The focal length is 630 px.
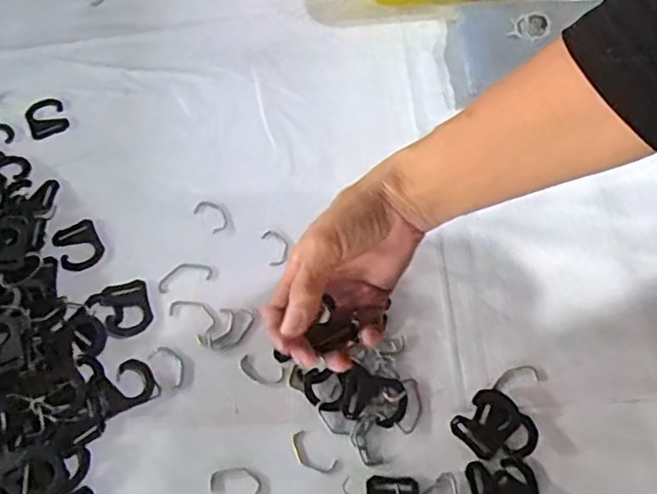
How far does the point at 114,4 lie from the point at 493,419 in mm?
546

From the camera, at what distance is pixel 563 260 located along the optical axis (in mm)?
490

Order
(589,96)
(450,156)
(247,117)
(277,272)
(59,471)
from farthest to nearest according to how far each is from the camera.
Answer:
(247,117) → (277,272) → (59,471) → (450,156) → (589,96)

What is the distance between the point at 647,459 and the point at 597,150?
0.223 metres

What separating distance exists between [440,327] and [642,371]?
0.143 metres

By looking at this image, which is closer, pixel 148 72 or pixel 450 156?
pixel 450 156

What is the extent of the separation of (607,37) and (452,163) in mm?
100

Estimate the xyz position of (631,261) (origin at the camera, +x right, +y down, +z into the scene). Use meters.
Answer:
(0.236, 0.011, 0.489)

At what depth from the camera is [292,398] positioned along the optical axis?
1.464 ft

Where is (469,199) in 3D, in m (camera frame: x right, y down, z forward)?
(0.083, -0.028, 0.370)

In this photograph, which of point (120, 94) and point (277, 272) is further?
point (120, 94)

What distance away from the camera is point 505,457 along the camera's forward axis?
418 millimetres

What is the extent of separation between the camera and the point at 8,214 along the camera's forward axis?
52.6 cm

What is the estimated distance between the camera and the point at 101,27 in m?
0.638

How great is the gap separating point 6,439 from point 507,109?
38.6 centimetres

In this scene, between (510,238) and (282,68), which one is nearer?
(510,238)

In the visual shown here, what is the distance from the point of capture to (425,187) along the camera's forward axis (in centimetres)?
37.3

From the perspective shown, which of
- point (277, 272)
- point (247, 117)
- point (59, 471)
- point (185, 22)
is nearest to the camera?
point (59, 471)

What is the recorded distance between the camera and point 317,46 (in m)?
0.616

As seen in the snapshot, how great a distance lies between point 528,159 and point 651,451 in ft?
0.745

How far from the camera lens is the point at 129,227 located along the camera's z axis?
1.711ft

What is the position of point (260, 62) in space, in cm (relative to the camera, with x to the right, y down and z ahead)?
(-6.6, -17.9, 60.8)

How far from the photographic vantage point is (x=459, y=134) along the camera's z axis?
35.3 centimetres
